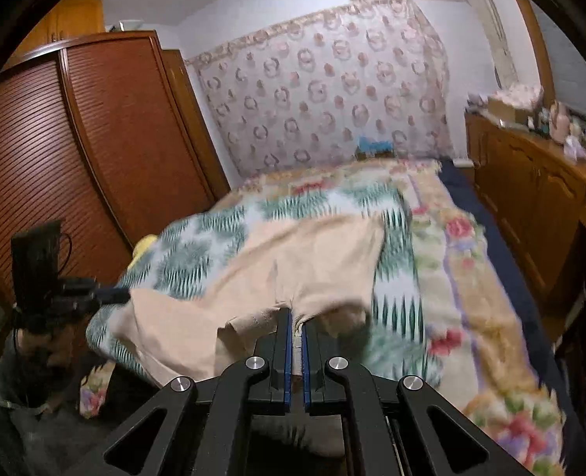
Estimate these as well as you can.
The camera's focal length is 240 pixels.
### Now find how far the spot at pixel (x=376, y=59) is from the floral blanket at (x=473, y=293).
A. 40 inches
B. 78 inches
B.

### Is the floral blanket at (x=473, y=293) more distant from the camera than 10 inches?
A. No
B. Yes
B.

### What's the depth to the spot at pixel (x=276, y=135)?
A. 88 inches
B. 52 inches
C. 31 inches
A.

### How far from the spot at pixel (x=319, y=356) is the spot at pixel (x=276, y=135)?
A. 94 inches
B. 162 inches
A.

